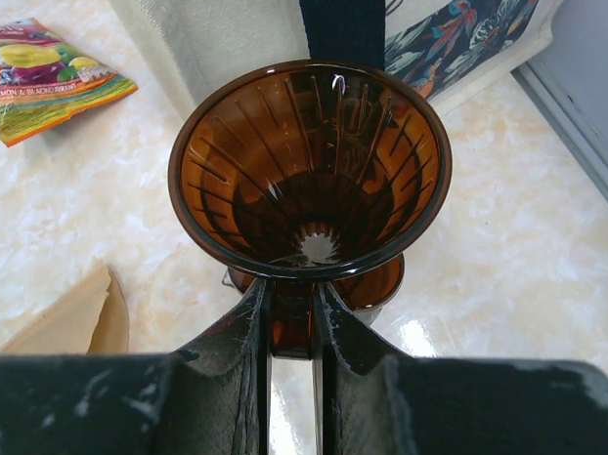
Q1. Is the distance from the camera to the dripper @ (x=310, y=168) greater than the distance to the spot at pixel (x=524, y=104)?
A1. Nope

